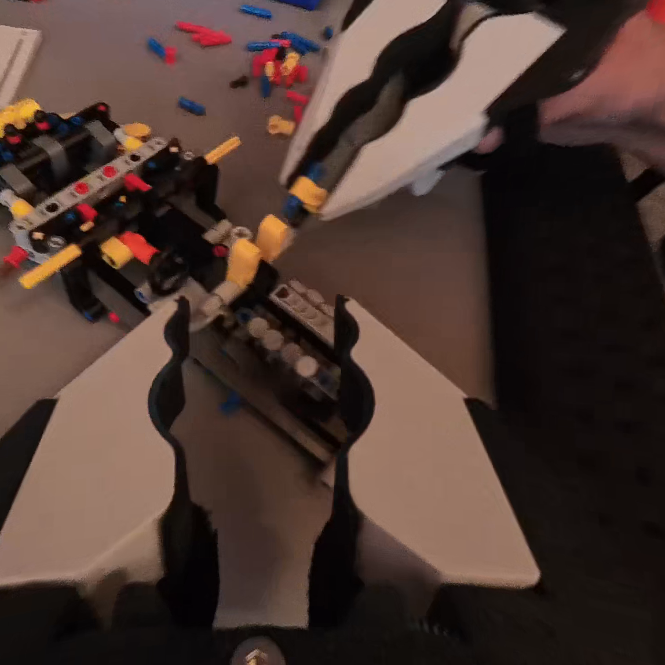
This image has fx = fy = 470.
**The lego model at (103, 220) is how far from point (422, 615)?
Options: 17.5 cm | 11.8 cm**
17.5 cm

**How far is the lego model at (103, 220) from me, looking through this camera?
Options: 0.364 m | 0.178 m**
0.178 m

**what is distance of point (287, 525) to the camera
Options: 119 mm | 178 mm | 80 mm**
178 mm

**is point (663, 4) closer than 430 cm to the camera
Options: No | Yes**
Yes

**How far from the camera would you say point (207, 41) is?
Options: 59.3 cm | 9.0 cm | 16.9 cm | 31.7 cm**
31.7 cm

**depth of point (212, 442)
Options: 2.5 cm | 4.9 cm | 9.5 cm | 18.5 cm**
18.5 cm

